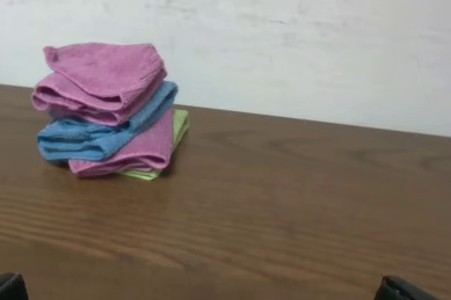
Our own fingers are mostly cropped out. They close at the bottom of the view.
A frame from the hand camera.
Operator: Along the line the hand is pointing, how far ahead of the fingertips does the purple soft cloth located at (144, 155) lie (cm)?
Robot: 30.0 cm
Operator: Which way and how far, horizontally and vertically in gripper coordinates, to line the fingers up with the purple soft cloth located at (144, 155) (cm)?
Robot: 5.7 cm left, 10.2 cm down
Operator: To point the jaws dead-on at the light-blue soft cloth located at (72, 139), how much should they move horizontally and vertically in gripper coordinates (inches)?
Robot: 5.3 in left, 3.4 in down
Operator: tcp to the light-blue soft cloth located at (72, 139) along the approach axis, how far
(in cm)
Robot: 30.5 cm
